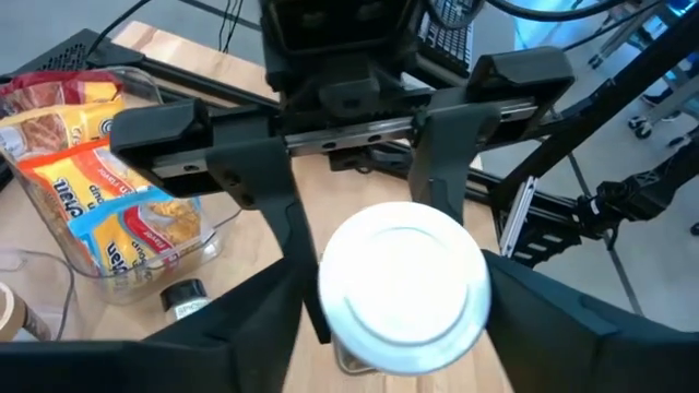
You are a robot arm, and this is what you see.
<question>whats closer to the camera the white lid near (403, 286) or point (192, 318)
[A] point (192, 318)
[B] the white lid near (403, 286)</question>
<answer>[A] point (192, 318)</answer>
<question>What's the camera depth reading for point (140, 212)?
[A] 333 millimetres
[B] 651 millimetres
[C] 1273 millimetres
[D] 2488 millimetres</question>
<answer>[A] 333 millimetres</answer>
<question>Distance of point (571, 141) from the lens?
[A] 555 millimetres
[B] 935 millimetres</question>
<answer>[A] 555 millimetres</answer>
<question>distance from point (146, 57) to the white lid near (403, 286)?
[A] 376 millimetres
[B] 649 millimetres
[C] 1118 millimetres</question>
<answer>[B] 649 millimetres</answer>
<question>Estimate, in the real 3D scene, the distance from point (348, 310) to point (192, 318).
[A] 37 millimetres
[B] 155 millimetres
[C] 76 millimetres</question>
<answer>[A] 37 millimetres</answer>
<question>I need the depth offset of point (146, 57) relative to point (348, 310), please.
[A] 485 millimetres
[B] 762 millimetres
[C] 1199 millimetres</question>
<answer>[A] 485 millimetres</answer>
